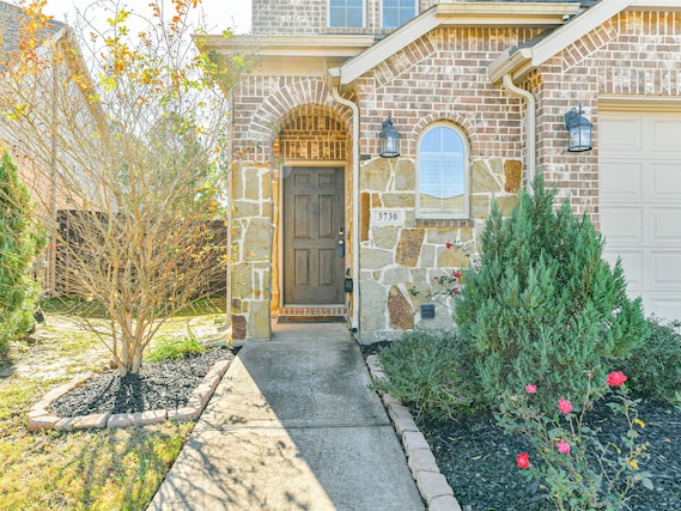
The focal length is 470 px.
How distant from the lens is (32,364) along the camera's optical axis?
198 inches

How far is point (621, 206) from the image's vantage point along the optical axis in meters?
5.66

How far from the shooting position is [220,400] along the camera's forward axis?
385cm

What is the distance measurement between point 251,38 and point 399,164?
222 cm

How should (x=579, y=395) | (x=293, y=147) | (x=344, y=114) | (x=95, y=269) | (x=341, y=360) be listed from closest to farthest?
(x=579, y=395)
(x=95, y=269)
(x=341, y=360)
(x=344, y=114)
(x=293, y=147)

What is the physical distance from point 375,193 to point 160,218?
2.56 metres

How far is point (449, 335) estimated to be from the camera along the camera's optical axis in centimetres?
419

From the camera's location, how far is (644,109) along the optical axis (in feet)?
18.5

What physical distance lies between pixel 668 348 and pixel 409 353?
1859 millimetres

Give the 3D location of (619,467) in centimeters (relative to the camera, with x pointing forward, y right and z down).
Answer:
(271, 157, 120)

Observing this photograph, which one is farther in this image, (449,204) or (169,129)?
(449,204)

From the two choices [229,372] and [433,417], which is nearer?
[433,417]

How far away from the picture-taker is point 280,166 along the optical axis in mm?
7103

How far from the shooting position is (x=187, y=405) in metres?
3.67

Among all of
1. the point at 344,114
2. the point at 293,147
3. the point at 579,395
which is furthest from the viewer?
the point at 293,147

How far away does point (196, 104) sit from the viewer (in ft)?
14.2

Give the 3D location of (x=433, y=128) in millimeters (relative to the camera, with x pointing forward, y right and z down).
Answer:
(5762, 1132, -1542)

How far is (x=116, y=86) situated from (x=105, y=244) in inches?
51.7

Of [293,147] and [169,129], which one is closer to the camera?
[169,129]

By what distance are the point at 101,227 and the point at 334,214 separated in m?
4.10

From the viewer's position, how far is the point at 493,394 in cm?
303

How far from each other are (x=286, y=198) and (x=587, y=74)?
432 centimetres

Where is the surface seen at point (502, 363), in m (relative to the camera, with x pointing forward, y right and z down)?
(3.11, 1.05, 0.70)
